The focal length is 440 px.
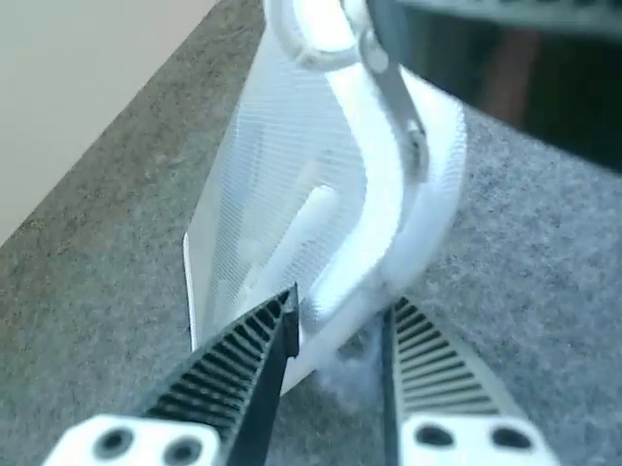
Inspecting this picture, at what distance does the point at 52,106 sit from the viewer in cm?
35.9

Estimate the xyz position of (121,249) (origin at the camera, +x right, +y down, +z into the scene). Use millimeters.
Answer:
(-129, 10, 299)

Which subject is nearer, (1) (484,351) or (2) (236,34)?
(1) (484,351)

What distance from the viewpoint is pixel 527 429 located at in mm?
73

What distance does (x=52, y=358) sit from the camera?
0.278 metres

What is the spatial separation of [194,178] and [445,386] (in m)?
0.253

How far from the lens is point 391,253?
0.338 ft

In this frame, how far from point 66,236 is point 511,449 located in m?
0.334

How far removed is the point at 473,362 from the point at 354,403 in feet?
0.484

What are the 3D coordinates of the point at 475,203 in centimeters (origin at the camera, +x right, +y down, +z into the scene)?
(9.3, -1.7, 25.0)

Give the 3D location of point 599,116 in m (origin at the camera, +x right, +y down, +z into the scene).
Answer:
(0.039, -0.016, 0.060)

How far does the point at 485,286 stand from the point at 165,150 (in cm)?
24.0

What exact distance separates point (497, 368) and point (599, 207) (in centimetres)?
10.2

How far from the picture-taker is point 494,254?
23.6 cm

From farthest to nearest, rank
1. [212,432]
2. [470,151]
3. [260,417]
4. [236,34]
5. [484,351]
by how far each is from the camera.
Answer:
1. [236,34]
2. [470,151]
3. [484,351]
4. [260,417]
5. [212,432]

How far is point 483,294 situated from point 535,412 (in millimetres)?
59

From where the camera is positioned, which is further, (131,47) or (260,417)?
(131,47)

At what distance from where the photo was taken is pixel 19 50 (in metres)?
0.326

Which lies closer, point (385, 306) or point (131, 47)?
point (385, 306)

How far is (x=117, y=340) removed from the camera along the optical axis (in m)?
0.266

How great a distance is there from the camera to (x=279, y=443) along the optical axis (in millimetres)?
230

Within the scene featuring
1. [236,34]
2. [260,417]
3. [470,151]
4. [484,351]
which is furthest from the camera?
[236,34]

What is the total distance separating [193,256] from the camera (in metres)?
0.263
